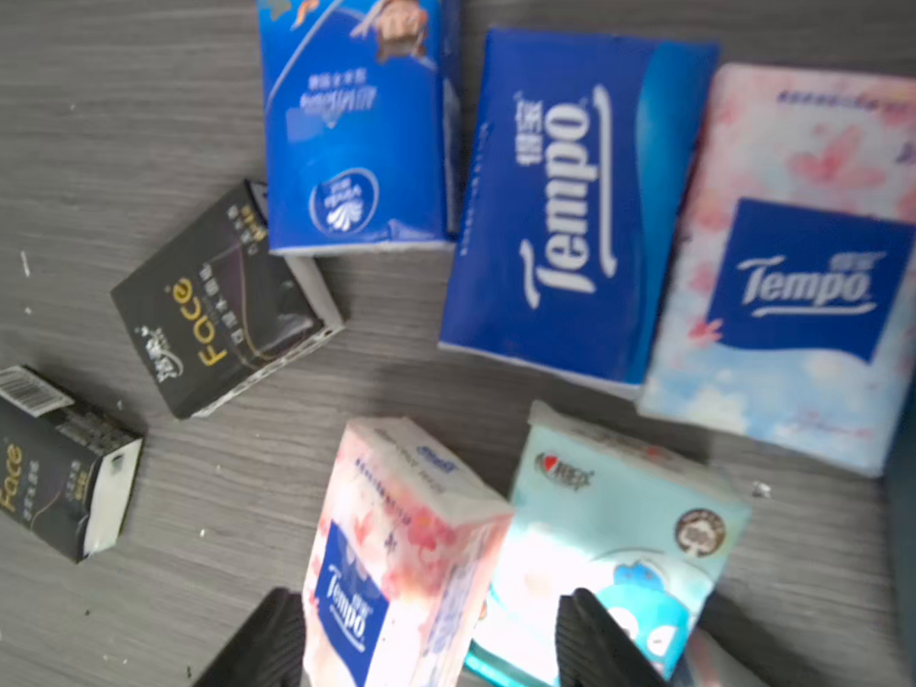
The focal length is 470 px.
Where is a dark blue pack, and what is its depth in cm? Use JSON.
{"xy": [590, 114], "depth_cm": 10.4}
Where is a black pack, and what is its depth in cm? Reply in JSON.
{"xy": [47, 453], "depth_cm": 16.9}
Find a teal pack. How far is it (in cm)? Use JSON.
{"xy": [632, 520], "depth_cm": 10.9}
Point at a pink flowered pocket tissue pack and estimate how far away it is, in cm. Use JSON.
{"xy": [841, 172], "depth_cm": 9.3}
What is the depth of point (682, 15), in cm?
12.1
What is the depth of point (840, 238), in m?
0.094
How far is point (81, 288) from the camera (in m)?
0.186
